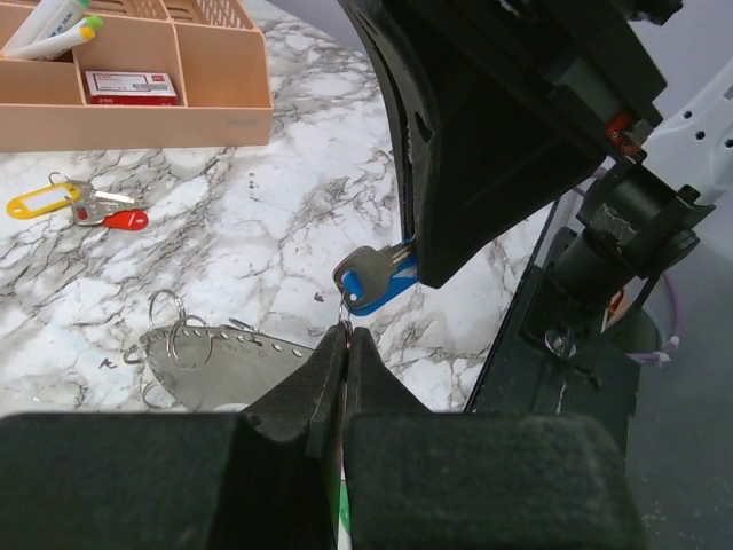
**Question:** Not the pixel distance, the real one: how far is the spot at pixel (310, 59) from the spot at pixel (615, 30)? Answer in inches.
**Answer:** 23.9 inches.

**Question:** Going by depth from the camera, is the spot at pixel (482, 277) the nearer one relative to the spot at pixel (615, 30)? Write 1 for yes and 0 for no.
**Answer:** 0

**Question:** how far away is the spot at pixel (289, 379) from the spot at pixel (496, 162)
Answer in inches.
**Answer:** 3.8 inches.

